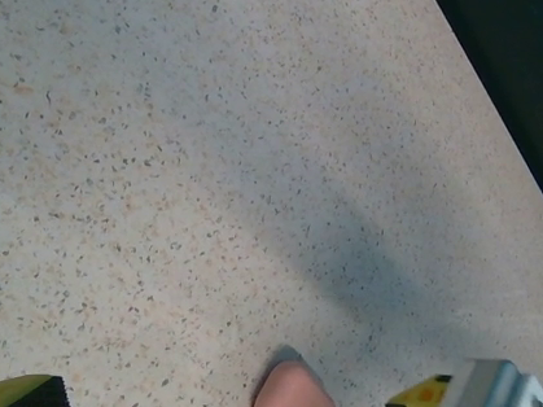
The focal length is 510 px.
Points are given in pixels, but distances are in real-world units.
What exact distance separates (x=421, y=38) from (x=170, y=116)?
0.310 m

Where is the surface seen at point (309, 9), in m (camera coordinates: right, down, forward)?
(0.028, -0.142, 0.372)

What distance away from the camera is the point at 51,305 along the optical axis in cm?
22.7

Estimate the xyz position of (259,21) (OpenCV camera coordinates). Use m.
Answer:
(-0.007, -0.120, 0.336)

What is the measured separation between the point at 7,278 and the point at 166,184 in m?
0.090

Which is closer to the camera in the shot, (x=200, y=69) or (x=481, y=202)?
(x=200, y=69)

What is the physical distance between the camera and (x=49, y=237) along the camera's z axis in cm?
23.0

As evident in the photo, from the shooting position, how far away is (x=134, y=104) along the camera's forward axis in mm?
267

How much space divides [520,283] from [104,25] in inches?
21.55

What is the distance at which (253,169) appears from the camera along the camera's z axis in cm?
31.8

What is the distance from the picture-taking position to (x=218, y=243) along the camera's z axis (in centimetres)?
29.4

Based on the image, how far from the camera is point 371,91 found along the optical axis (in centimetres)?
41.7

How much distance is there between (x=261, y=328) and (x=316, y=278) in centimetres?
6.0

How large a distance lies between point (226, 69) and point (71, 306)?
0.164 m

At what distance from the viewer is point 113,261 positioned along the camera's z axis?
0.249 meters

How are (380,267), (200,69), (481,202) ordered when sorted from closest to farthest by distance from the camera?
(200,69)
(380,267)
(481,202)

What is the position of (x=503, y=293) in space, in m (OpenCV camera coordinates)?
(0.265, 0.103, 0.558)

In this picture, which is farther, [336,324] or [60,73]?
[336,324]

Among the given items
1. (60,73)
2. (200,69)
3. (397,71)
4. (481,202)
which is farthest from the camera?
(481,202)

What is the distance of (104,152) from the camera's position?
0.829 feet

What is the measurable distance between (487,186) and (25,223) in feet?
1.596

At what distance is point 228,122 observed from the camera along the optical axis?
1.011ft
